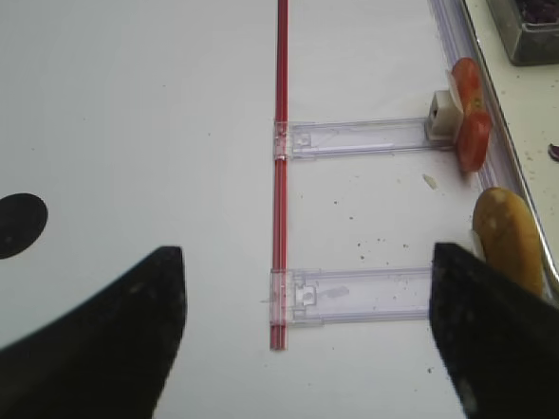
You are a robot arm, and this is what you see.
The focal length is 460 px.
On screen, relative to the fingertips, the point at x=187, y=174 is higher.
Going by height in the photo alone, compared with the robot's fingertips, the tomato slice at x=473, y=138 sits higher.
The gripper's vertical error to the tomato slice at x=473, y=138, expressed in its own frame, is 3.3 cm down.
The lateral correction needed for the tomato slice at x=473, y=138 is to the right.
